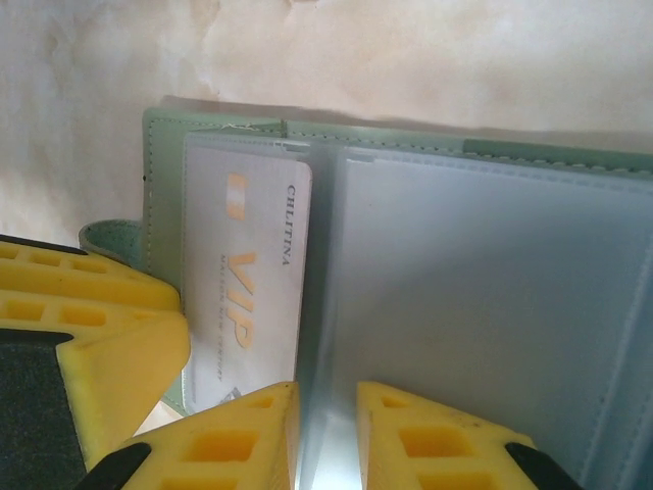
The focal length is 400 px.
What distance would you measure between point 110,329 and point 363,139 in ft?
0.244

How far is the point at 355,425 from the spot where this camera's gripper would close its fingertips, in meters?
0.009

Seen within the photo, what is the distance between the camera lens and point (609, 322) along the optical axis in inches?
2.50

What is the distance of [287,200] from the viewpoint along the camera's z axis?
93mm

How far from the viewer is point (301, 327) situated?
100 mm

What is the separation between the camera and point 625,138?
0.215 ft

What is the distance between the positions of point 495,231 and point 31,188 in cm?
22.5

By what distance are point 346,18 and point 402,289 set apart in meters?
0.063

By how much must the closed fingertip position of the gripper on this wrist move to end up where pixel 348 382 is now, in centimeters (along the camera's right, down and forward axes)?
(0.4, -0.4, 0.1)

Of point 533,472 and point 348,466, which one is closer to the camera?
point 533,472

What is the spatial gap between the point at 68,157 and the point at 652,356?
20.9cm

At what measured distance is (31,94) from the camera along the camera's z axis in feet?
0.623

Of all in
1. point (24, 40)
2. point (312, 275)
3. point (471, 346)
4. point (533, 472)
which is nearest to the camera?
point (533, 472)

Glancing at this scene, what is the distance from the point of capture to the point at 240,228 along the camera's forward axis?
106mm

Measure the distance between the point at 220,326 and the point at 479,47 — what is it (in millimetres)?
94

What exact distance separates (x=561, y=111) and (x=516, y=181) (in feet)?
0.051

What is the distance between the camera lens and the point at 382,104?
0.292 feet

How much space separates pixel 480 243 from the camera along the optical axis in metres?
0.073

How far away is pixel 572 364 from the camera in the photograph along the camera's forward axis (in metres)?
0.067

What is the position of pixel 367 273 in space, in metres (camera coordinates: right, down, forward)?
(0.009, 0.005, 0.087)

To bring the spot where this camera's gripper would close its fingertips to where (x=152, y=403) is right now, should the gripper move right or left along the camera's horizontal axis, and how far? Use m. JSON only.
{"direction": "left", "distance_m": 0.047}

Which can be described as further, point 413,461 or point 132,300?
point 132,300

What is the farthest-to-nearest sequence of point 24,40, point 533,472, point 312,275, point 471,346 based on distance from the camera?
point 24,40 → point 312,275 → point 471,346 → point 533,472

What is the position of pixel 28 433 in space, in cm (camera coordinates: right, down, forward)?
(-6.2, 3.8, 8.3)

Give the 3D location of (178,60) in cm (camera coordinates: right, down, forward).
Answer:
(-4.7, -6.0, 12.7)

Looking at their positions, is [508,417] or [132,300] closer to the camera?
[508,417]

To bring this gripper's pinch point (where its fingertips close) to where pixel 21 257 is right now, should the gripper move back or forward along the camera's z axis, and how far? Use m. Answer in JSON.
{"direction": "forward", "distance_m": 0.021}
